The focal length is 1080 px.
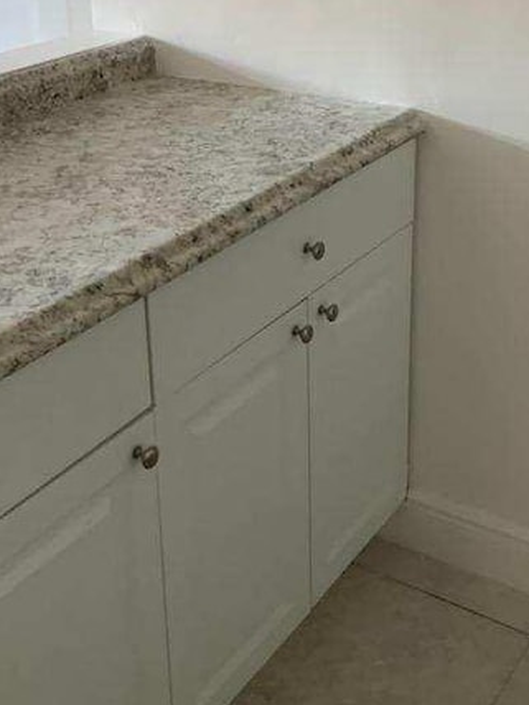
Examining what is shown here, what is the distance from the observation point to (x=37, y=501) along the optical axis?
1165 mm

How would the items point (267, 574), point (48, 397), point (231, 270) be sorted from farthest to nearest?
point (267, 574) → point (231, 270) → point (48, 397)

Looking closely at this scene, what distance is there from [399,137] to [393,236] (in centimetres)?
18

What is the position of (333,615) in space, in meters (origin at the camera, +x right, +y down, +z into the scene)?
(0.12, 0.47, 2.03)

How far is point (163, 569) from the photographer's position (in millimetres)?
1409

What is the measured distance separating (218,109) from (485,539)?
0.94 meters

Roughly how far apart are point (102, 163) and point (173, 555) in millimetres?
556

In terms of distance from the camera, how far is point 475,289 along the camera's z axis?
1.87 m

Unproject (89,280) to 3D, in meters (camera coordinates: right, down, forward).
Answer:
(-0.19, -0.08, 1.16)

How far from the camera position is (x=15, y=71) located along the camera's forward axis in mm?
1729

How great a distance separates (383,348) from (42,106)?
28.0 inches

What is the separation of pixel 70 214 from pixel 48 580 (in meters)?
0.44

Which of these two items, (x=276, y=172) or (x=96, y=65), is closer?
(x=276, y=172)

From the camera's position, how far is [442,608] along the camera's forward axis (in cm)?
203

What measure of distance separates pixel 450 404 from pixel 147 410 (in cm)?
84

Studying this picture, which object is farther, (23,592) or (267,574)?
(267,574)

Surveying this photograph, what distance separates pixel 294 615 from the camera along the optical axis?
1.78 meters

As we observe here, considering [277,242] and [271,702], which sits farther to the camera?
[271,702]

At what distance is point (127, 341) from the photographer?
48.8 inches

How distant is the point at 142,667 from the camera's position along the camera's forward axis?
1416 mm

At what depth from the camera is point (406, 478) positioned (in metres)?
2.10

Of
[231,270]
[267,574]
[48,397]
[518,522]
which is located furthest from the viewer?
[518,522]

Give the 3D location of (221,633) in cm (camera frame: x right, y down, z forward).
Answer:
(-6, 39, 158)
